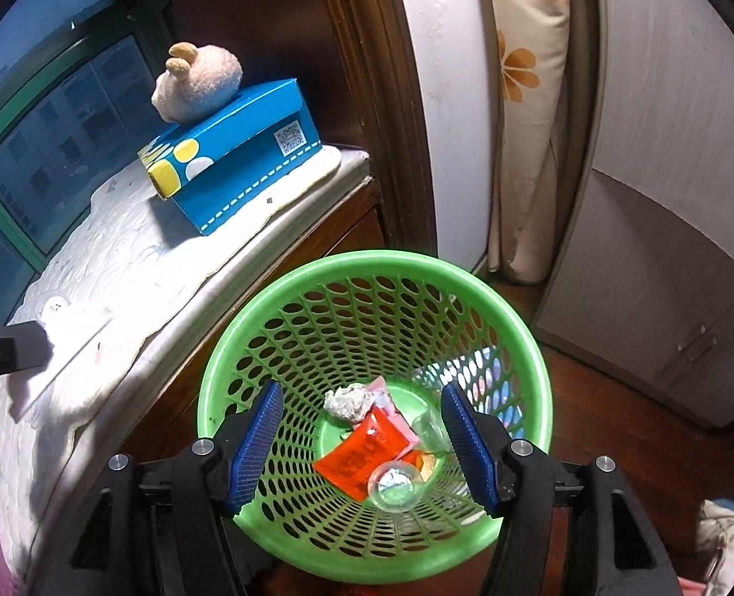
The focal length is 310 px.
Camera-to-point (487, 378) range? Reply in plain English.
Point (487, 378) appears at a camera distance of 0.278 m.
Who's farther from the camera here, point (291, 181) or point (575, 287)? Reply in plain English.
Checking point (291, 181) against point (575, 287), the farther from the camera turns out to be point (575, 287).
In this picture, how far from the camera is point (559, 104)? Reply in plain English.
The range from the camera to point (559, 104) is 0.411 m.
